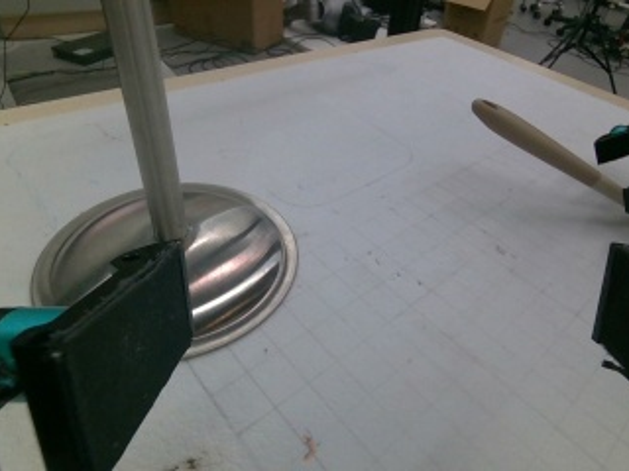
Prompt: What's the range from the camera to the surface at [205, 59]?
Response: 82.2 inches

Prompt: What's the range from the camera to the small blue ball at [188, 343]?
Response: not in this picture

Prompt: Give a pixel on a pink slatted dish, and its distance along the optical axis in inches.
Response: not in view

